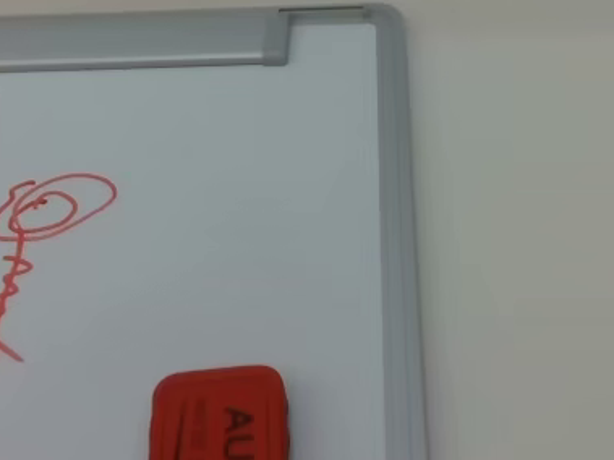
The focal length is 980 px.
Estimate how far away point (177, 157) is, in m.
0.531
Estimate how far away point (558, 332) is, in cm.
45.1
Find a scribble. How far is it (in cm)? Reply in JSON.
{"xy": [46, 234], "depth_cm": 50.4}
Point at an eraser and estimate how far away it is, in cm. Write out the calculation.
Pixel: (221, 447)
Edges: (149, 444), (289, 444)
Size in pixels = 289 − 149 = 140 px
True size ≈ 5.6 cm
Distance from the camera = focal length × true size ÷ size in pixels = 980 × 5.6 ÷ 140 = 39.2 cm
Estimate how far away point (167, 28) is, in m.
0.596
